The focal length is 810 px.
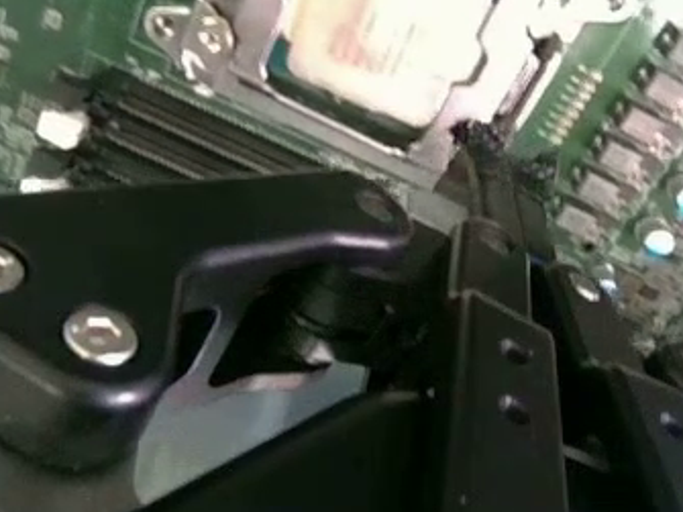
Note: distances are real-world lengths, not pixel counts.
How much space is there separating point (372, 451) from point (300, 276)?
0.03 meters

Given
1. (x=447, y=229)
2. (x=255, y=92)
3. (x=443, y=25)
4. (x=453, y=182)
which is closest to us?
(x=447, y=229)

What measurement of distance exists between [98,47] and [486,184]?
0.378ft

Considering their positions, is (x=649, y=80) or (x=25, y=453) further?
(x=649, y=80)

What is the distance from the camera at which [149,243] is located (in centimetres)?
8.7

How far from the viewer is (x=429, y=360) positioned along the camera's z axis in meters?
0.10

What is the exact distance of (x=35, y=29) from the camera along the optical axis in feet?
0.68

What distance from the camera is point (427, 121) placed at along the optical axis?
19.9 centimetres

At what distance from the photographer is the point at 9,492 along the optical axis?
0.07m

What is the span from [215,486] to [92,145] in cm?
15.7

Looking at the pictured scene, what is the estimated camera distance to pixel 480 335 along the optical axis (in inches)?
3.59

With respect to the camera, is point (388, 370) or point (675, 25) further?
point (675, 25)

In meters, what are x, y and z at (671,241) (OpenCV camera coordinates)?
(0.088, -0.004, 0.209)

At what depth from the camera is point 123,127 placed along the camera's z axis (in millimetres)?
213

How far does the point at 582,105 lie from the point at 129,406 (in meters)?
0.16

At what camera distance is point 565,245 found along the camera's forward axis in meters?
0.22

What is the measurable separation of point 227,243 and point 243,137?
0.405 ft

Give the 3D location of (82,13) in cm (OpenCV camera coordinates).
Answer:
(-6.3, -5.9, 20.3)

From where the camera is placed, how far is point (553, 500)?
72 millimetres

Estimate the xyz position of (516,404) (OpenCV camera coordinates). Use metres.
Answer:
(0.018, 0.015, 0.083)

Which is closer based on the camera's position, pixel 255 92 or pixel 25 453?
pixel 25 453

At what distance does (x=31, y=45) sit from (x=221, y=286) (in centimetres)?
14.4

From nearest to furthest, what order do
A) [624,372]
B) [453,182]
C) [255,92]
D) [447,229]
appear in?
[624,372] → [447,229] → [453,182] → [255,92]
